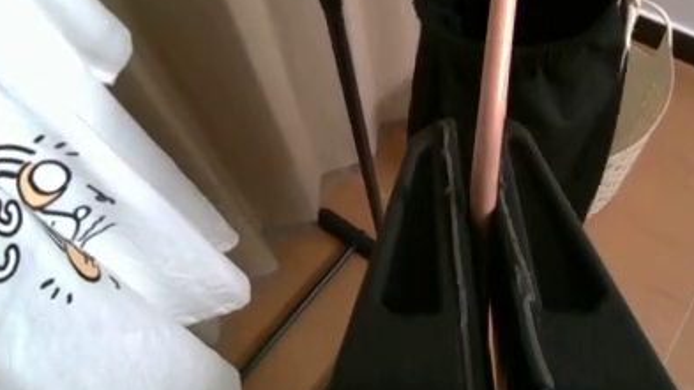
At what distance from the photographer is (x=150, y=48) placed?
2.826ft

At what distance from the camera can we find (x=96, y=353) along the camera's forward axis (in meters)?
0.560

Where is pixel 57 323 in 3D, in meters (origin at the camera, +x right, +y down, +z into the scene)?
(-0.232, 0.104, 0.512)

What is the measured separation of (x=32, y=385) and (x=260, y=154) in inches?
26.28

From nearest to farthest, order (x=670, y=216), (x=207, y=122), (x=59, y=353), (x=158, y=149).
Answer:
(x=59, y=353) < (x=158, y=149) < (x=207, y=122) < (x=670, y=216)

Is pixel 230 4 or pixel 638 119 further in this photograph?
pixel 638 119

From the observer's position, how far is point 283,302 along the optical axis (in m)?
1.278

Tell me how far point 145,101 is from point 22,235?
32.3 centimetres

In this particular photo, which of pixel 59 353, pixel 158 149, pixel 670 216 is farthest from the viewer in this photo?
pixel 670 216

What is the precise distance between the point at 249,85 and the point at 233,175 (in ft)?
0.853

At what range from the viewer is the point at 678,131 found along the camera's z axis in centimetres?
134.7

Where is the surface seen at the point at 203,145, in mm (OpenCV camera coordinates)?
(-229, -84, 990)

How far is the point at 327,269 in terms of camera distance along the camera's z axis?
1295 mm

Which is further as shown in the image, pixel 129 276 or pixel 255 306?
pixel 255 306

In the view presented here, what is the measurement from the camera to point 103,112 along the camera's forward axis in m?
0.629

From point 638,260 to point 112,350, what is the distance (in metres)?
1.055

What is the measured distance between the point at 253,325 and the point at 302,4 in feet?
2.198

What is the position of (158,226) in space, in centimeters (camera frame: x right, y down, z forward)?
(-21.4, 3.5, 70.8)

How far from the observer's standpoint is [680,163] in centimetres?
129.9

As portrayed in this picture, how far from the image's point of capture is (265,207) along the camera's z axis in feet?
4.141

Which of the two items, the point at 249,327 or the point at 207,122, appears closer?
the point at 207,122

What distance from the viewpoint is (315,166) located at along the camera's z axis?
52.29 inches

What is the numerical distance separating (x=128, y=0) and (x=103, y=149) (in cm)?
29.0
